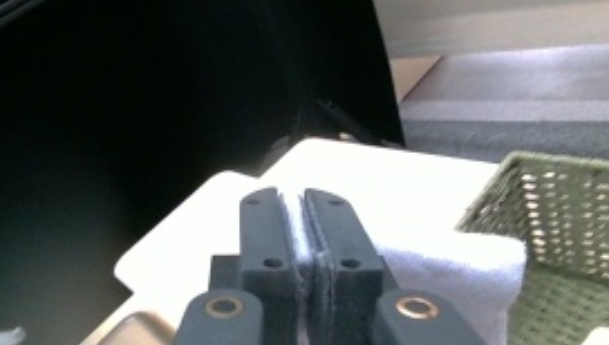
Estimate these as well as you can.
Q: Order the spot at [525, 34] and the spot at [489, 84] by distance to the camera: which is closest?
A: the spot at [525, 34]
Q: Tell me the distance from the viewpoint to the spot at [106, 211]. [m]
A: about 1.4 m
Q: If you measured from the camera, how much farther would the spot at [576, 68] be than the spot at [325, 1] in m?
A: about 0.4 m
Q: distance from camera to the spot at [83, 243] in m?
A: about 1.4 m
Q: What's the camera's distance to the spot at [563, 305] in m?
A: about 0.4 m
